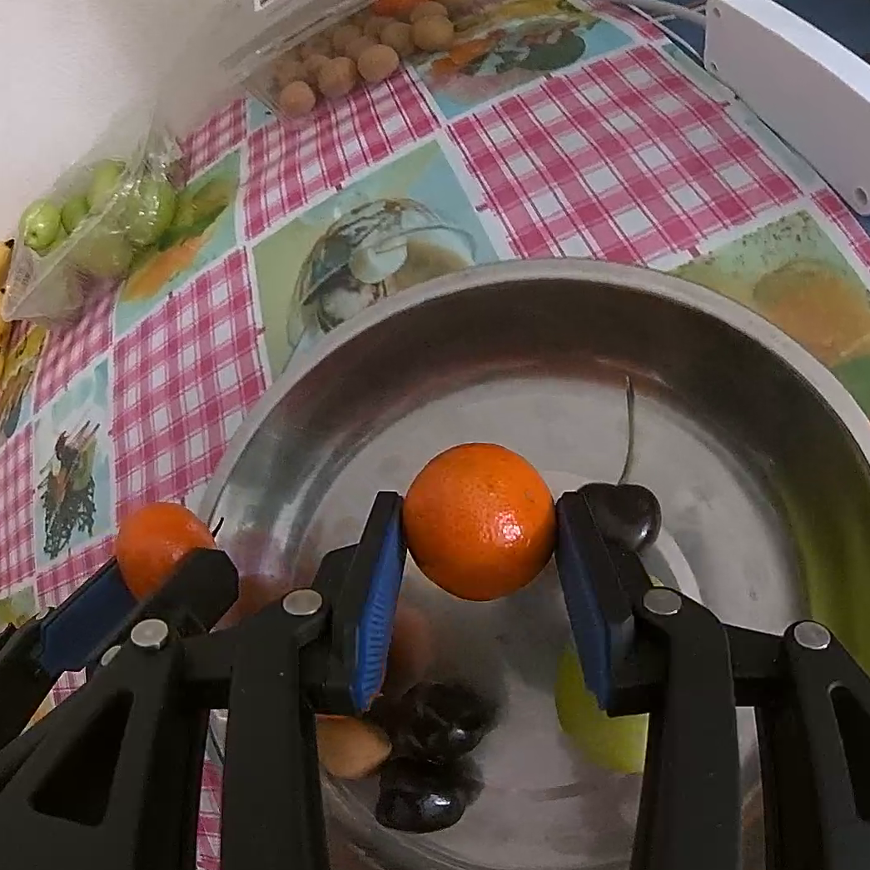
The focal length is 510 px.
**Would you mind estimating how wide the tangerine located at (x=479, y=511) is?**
3.4 centimeters.

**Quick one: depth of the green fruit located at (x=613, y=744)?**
9.9 centimeters.

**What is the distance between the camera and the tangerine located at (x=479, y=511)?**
10.4 centimeters.

